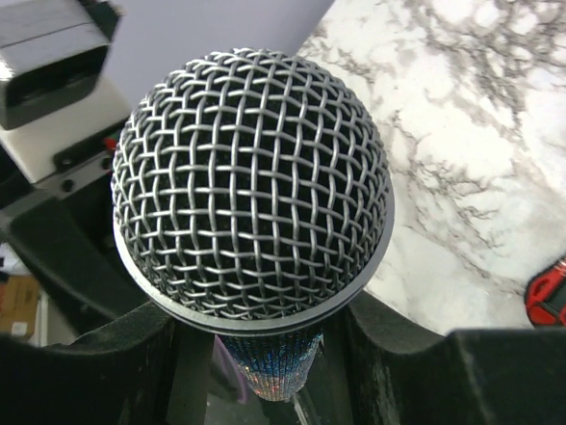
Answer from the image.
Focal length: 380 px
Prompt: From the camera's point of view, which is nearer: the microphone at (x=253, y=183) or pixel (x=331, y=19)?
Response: microphone at (x=253, y=183)

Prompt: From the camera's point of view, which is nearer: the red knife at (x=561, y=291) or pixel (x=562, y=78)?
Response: red knife at (x=561, y=291)

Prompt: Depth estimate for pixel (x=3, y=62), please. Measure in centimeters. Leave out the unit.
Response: 11.8

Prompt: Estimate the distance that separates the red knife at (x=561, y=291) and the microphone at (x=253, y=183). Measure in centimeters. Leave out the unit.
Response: 31.0

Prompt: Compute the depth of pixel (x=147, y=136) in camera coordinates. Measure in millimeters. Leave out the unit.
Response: 74

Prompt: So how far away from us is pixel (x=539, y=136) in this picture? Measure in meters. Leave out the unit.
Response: 0.332

